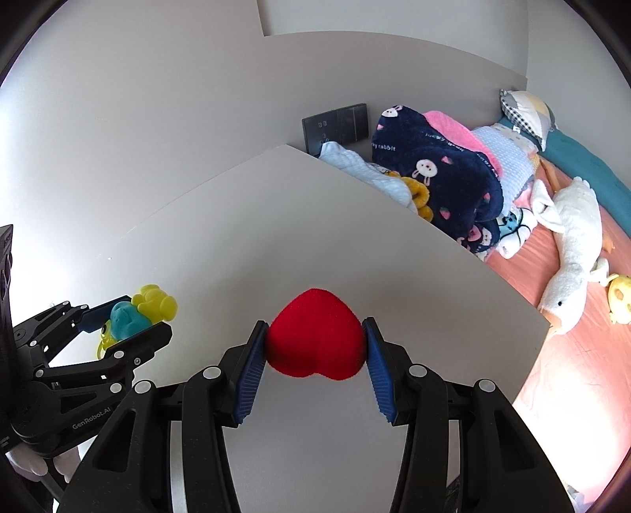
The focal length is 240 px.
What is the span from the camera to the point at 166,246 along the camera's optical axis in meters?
0.280

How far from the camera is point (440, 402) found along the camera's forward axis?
5.8 centimetres

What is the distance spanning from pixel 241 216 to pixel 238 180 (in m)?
0.096

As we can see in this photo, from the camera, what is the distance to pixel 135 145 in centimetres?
25.1

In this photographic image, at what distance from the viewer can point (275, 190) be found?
1.055ft

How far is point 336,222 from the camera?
266mm

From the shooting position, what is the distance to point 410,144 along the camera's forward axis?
0.404 meters

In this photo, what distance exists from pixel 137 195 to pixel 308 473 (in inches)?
16.58

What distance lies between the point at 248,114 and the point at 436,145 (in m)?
0.346

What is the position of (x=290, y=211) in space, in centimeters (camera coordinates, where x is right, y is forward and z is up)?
(-3.0, 28.8, 6.5)

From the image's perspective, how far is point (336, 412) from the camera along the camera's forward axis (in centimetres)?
15.0

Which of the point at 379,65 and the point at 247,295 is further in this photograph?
the point at 379,65

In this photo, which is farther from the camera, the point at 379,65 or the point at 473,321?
the point at 379,65

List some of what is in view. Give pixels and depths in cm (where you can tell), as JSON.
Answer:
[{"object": "red plush heart", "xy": [316, 339], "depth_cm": 10.3}, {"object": "frog toy", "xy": [130, 316], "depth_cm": 13.2}, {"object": "dark wall socket panel", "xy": [335, 126], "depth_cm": 44.7}, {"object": "orange sheet", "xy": [572, 355]}, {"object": "yellow toy", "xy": [621, 296]}, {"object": "white plush goose", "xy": [572, 253]}]

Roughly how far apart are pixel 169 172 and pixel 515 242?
78.3cm

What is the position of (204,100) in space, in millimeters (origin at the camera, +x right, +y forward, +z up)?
(-169, 276, 250)

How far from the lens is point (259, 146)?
0.392 meters

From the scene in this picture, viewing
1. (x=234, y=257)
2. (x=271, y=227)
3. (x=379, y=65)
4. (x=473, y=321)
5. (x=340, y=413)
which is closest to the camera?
(x=340, y=413)
